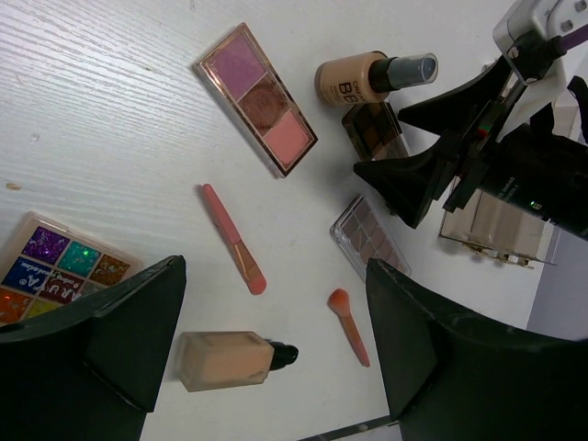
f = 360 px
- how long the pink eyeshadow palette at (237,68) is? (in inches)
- ~4.0 inches
